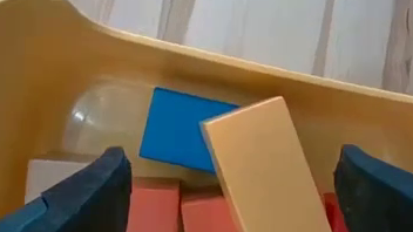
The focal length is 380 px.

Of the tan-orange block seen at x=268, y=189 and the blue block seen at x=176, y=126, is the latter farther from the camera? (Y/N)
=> Y
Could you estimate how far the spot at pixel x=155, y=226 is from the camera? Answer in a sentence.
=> The spot at pixel x=155, y=226 sits about 16.6 cm away.
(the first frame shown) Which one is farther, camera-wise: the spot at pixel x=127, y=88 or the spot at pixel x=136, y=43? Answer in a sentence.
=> It would be the spot at pixel x=127, y=88.
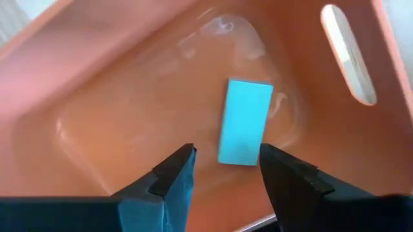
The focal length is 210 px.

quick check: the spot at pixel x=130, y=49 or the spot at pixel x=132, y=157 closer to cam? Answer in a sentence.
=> Pretty sure it's the spot at pixel x=130, y=49.
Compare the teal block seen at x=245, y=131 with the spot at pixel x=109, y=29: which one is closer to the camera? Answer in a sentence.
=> The spot at pixel x=109, y=29 is nearer.
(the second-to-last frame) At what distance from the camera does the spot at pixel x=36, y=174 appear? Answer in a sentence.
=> Its depth is about 15.4 cm.
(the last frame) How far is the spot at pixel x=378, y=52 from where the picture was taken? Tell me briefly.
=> Roughly 7.5 cm from the viewpoint.
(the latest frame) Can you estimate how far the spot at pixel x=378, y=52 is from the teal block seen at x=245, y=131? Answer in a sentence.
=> I get 9.2 cm.
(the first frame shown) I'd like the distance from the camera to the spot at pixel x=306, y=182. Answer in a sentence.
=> The camera is 14.4 cm from the spot at pixel x=306, y=182.
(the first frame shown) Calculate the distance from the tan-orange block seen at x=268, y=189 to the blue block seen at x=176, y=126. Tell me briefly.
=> Estimated: 4.7 cm.
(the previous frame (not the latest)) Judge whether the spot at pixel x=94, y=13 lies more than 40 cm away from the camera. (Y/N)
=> N
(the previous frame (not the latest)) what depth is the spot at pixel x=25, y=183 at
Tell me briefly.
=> Close to 17.1 cm.
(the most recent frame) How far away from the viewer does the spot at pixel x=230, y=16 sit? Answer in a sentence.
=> Its depth is about 13.8 cm.
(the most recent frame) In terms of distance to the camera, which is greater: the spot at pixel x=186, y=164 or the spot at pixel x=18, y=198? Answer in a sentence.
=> The spot at pixel x=186, y=164 is further.
